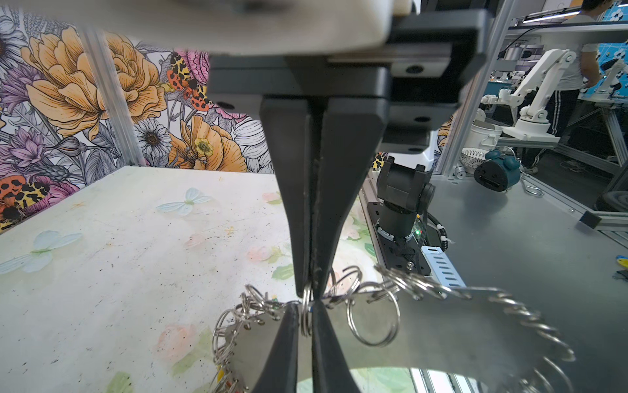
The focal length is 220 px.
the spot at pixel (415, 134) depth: 11.1 centimetres
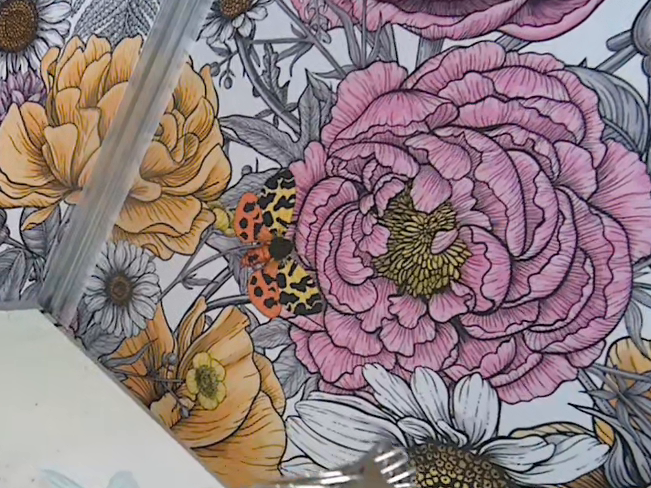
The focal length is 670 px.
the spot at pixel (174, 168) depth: 82.4 centimetres
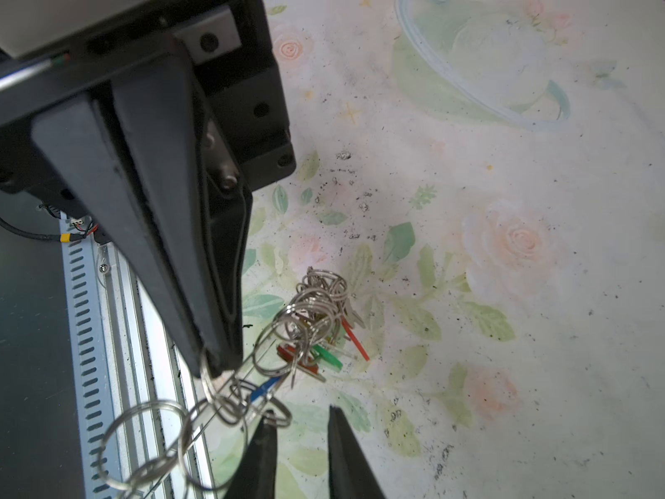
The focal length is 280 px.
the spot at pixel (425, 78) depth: 39.5 centimetres
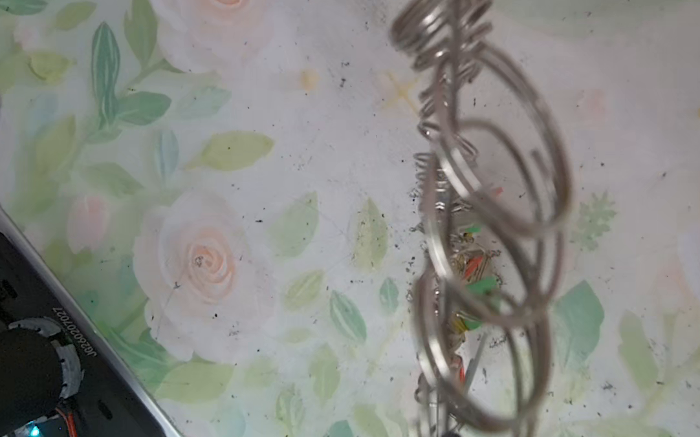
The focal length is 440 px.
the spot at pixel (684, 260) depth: 22.3 centimetres
